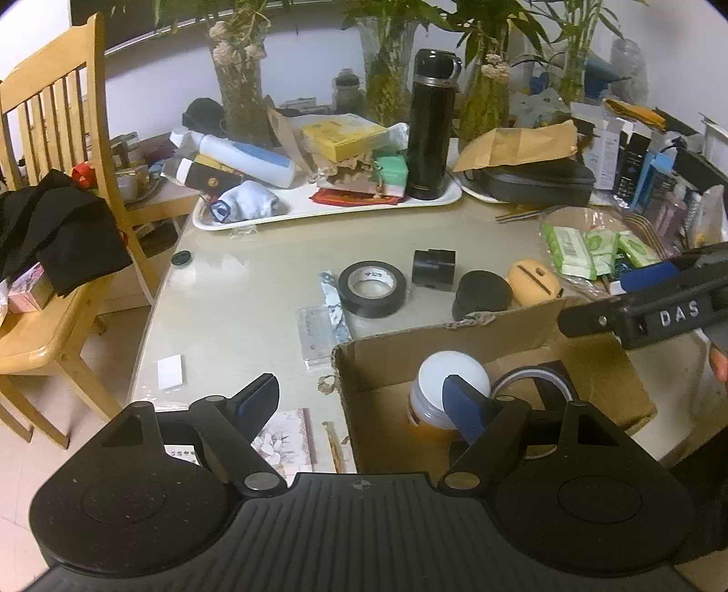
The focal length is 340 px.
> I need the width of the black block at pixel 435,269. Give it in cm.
It measures about 4.6 cm.
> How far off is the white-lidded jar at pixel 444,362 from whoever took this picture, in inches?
Roughly 9.1 in.
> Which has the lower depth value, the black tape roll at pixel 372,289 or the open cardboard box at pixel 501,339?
The open cardboard box is nearer the lens.
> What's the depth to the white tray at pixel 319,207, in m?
Roughly 0.489 m from the viewpoint.
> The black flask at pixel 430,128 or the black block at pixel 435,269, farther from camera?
The black flask sits farther back.
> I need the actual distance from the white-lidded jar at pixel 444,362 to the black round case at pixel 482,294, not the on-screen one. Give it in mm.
approx 114 mm
